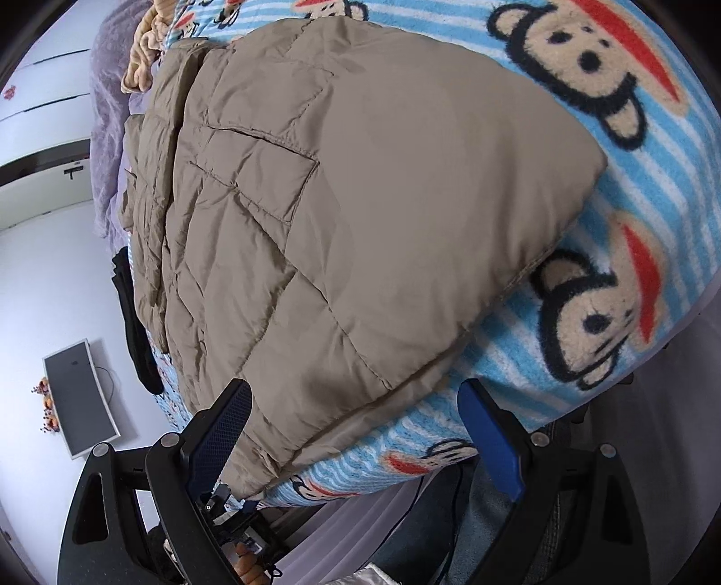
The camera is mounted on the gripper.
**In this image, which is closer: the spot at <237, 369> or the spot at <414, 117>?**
spot at <414, 117>

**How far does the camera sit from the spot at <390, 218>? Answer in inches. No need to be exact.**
4

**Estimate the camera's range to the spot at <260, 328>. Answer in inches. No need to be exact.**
6

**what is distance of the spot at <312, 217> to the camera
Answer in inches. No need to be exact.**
5

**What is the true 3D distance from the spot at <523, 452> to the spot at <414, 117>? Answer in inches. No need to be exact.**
4

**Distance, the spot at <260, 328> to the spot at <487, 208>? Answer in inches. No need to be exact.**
5

